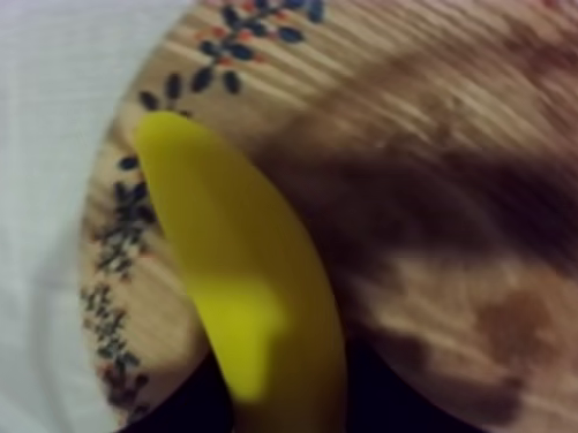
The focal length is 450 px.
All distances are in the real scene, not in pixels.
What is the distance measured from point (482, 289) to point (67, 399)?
0.732 feet

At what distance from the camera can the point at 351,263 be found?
0.157 meters

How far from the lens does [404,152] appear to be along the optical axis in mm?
143

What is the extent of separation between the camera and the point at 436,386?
163mm

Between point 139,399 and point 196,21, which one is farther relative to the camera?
point 139,399

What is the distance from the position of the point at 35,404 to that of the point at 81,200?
149 millimetres

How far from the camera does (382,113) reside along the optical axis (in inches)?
5.54

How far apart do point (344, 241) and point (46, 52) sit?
5.98 inches

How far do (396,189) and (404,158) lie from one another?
1.1cm

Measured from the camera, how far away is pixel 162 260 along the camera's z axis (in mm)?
168

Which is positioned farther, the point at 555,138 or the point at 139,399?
the point at 139,399

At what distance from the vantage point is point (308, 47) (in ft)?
0.453

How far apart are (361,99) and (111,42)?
4.06 inches

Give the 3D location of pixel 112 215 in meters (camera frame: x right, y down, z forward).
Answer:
(-0.069, 0.000, 0.166)

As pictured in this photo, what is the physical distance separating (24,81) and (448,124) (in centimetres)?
18.1

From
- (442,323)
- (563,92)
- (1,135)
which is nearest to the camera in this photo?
(563,92)

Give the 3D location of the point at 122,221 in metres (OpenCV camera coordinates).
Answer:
(-0.065, 0.002, 0.166)

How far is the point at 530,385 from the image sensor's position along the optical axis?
15.5 centimetres

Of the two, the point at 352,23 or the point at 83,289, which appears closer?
the point at 352,23

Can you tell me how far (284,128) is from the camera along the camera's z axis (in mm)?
148

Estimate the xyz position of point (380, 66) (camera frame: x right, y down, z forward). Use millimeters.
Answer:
(29, -48, 136)

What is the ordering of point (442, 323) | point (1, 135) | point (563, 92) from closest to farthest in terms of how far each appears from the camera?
point (563, 92)
point (442, 323)
point (1, 135)

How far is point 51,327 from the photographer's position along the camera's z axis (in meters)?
0.206
